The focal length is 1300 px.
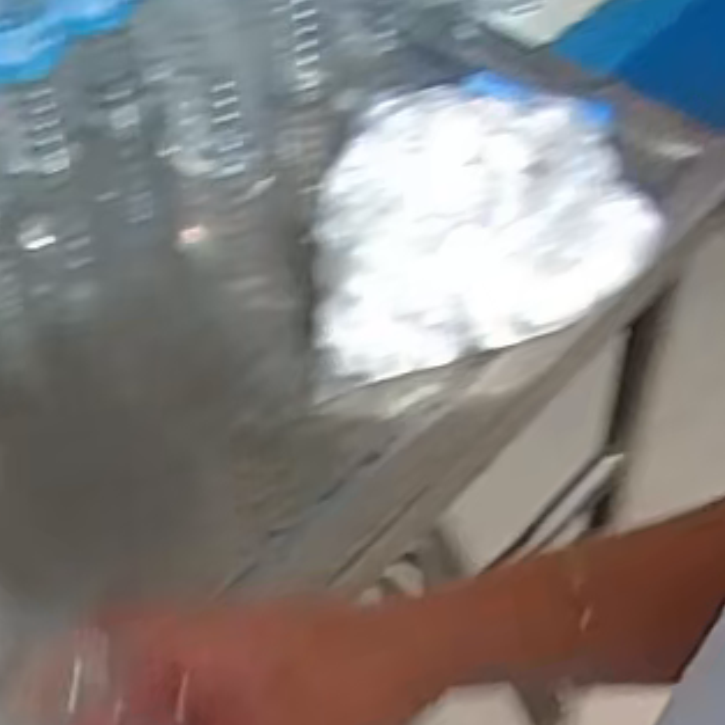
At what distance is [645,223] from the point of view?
2.450ft

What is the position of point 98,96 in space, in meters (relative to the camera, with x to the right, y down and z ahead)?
(-0.164, -0.166, 0.818)

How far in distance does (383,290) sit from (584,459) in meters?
0.40

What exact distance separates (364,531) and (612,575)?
21.4 cm

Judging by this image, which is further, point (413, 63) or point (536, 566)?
point (413, 63)

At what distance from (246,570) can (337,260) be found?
0.18 metres

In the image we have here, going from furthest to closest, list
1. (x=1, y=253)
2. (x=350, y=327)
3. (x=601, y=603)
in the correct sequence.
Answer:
(x=1, y=253) → (x=350, y=327) → (x=601, y=603)

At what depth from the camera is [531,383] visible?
0.72 m

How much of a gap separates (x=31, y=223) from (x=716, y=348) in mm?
1392

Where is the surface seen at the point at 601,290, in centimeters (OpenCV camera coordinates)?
(13.5, -4.1, 72.7)

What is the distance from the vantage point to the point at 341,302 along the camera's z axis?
2.323 feet

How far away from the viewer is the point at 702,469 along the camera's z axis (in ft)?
6.63

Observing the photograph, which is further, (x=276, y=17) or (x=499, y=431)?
(x=276, y=17)

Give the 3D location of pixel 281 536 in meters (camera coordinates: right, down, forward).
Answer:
(-0.041, 0.088, 0.660)

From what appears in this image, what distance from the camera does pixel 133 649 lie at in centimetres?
41.6

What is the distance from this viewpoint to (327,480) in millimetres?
680

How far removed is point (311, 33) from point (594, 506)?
0.42m

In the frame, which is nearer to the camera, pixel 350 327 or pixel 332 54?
pixel 350 327

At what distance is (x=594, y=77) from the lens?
103.9 centimetres

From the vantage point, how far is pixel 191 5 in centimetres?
81.0

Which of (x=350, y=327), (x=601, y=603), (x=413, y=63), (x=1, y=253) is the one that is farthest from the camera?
(x=413, y=63)

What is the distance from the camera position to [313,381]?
27.94 inches

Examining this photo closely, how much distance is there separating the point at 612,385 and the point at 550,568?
0.59 metres
